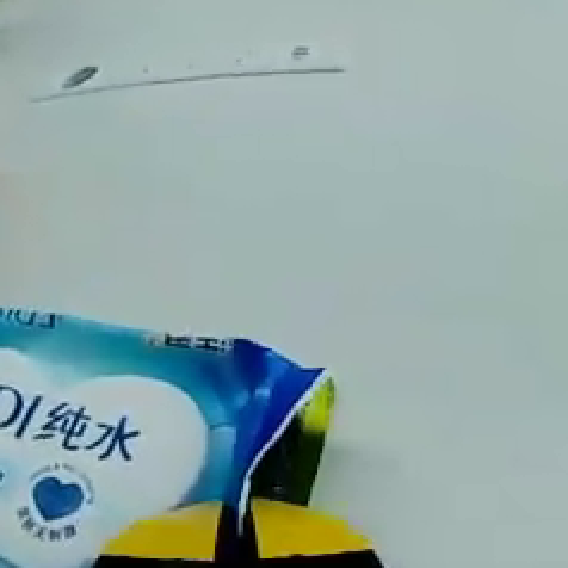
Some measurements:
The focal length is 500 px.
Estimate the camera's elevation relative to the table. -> 16.6 cm
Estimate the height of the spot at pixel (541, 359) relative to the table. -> 0.0 cm
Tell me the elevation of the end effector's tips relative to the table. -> 3.4 cm
